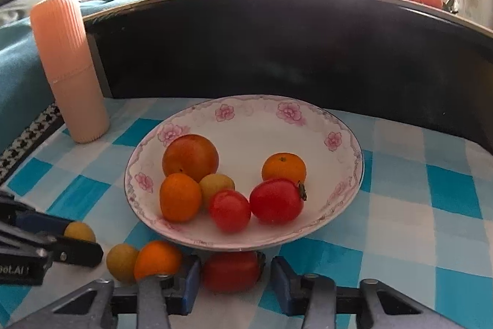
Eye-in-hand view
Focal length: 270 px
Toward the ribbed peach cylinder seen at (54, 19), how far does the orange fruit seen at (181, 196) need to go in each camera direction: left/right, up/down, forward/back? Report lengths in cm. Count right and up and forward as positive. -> -15.2, 18.5, 1.3
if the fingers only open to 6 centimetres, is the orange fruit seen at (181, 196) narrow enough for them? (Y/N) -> Y.
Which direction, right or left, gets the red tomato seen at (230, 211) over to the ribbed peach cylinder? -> left
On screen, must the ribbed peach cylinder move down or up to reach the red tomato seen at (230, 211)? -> down
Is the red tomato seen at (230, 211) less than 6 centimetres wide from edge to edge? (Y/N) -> Y.
